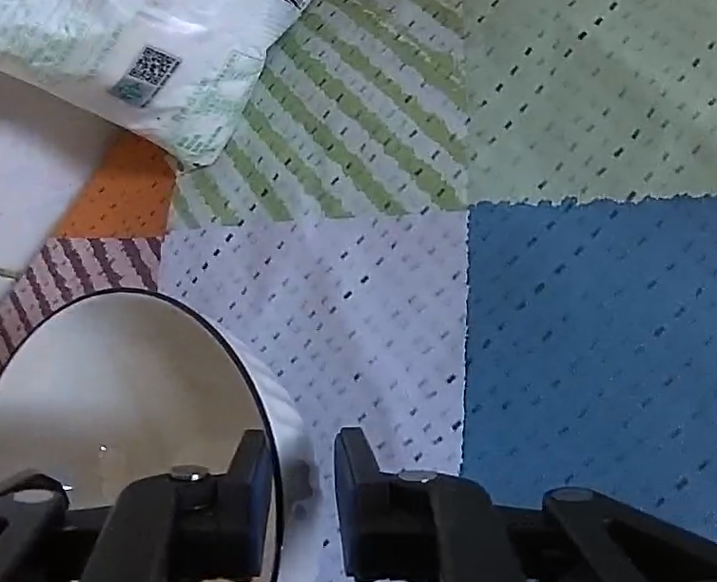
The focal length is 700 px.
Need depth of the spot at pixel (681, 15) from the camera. 17.0 cm
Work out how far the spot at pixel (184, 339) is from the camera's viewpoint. 16.7 cm
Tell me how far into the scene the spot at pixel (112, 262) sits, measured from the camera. 27.2 cm
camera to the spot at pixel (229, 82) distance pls 22.3 cm
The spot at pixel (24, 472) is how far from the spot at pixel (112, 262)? 11.4 cm
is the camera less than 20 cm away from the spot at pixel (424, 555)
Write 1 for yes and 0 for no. 1
